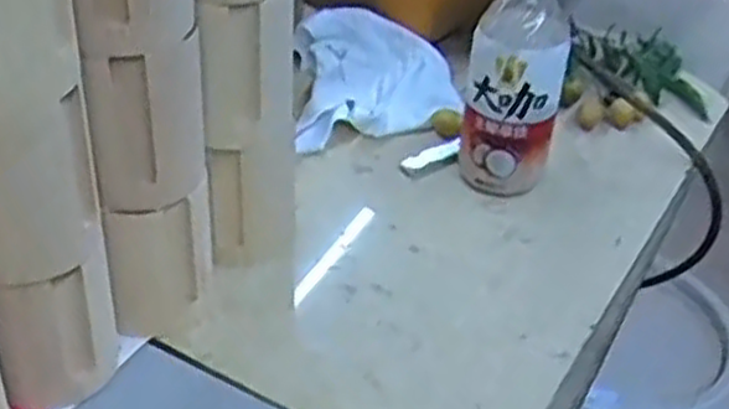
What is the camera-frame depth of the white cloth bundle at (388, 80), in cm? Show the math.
Edges: (303, 106), (462, 105)
True size across the view ≈ 13.8 cm
Size in the image = √((462 − 303)² + (106 − 105)²) = 159 px
Focal length ≈ 930 px
Depth = focal length × true size / size in the image = 930 × 13.8 / 159 = 80.7 cm
